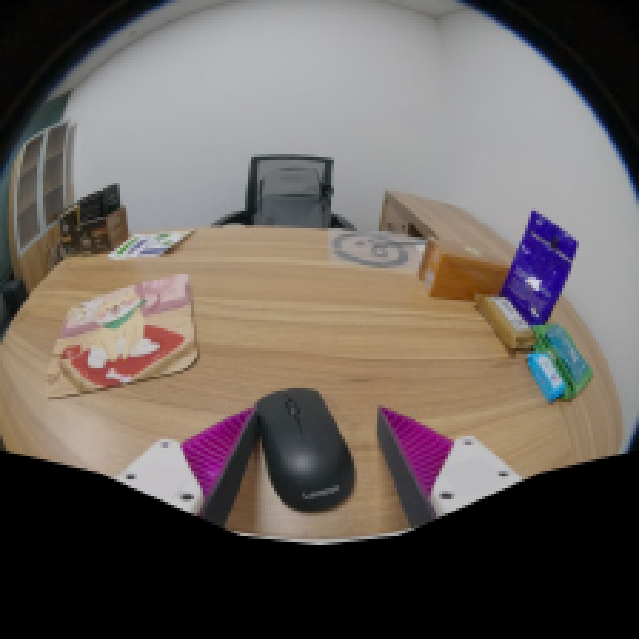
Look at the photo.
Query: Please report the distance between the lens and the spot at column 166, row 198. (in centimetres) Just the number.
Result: 144.1
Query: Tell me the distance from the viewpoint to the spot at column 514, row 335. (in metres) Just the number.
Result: 0.269
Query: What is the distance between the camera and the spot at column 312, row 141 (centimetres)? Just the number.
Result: 128.3
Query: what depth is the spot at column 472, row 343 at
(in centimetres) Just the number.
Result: 29.2
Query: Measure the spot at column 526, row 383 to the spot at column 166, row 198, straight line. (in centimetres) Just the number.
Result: 210.9
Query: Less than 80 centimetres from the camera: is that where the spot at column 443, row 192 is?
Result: No
